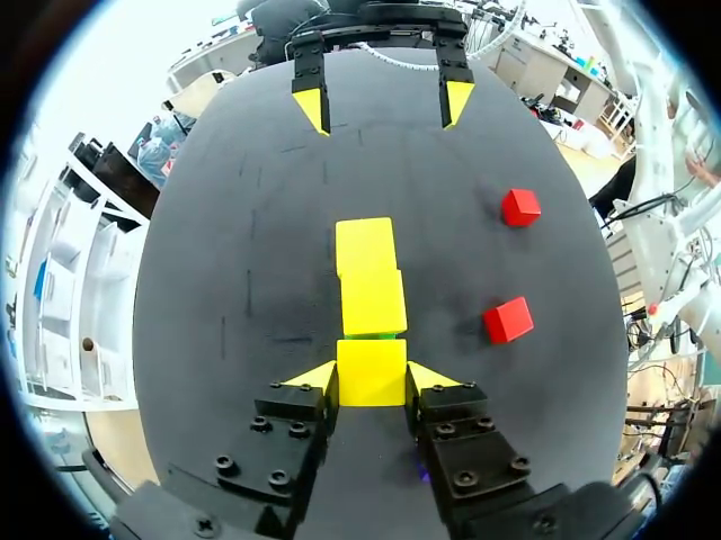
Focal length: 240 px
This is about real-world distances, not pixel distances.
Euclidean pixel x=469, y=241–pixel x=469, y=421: 187 mm
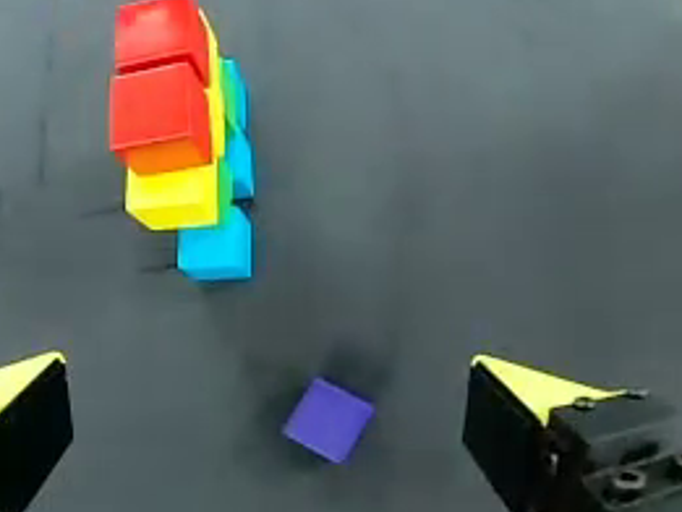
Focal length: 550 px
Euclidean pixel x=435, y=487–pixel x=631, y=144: 216 mm
